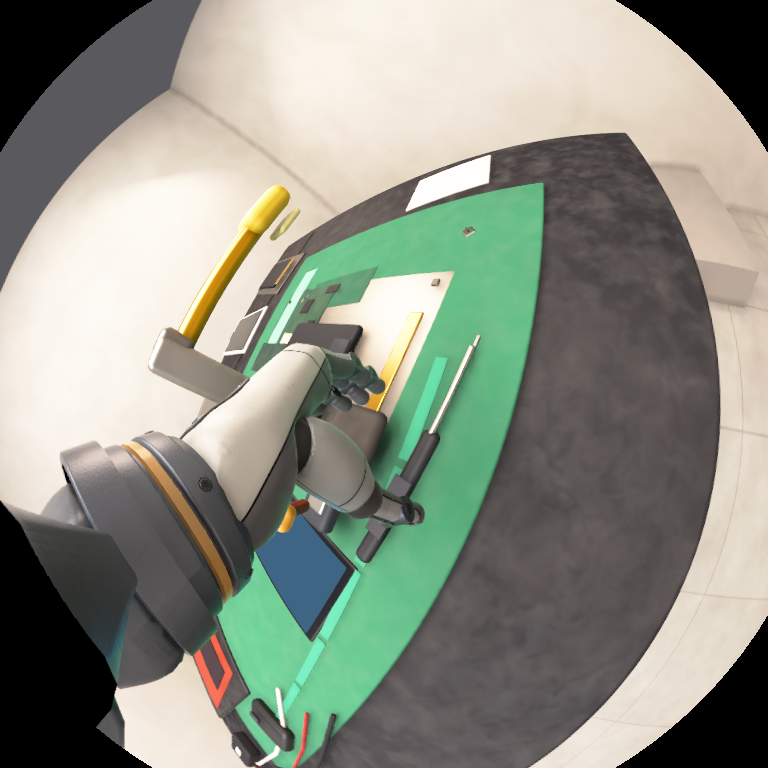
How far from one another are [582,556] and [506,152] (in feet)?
2.727

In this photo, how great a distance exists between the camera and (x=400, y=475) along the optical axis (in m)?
0.304

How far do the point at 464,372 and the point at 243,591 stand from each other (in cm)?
62.5

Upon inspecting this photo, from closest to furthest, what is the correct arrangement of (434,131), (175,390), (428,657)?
1. (428,657)
2. (434,131)
3. (175,390)

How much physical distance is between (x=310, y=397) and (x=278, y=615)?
1.592 feet

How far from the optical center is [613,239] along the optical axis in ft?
0.782

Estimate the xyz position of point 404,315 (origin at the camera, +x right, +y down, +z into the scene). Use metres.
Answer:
(0.033, -0.112, 0.431)

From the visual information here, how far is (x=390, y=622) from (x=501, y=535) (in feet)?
0.555

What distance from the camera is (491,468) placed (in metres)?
0.250

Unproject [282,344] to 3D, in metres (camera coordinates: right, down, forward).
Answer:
(-0.282, -0.110, 0.710)

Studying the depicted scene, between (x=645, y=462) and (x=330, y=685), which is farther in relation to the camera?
(x=330, y=685)

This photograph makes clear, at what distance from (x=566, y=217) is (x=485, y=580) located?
50.4 centimetres

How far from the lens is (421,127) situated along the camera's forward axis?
1.068m

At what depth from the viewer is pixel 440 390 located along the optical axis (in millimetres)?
329

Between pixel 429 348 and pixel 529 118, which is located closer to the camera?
pixel 429 348

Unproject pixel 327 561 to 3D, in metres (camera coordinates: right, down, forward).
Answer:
(-0.079, 0.248, 0.316)

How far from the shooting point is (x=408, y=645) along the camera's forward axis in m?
0.208

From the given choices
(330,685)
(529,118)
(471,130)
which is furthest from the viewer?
(471,130)

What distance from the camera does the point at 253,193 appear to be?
155.3cm

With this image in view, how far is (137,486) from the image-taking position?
39mm

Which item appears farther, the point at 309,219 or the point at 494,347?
the point at 309,219

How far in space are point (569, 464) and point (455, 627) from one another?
20.5 cm

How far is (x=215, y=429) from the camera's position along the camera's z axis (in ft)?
0.229
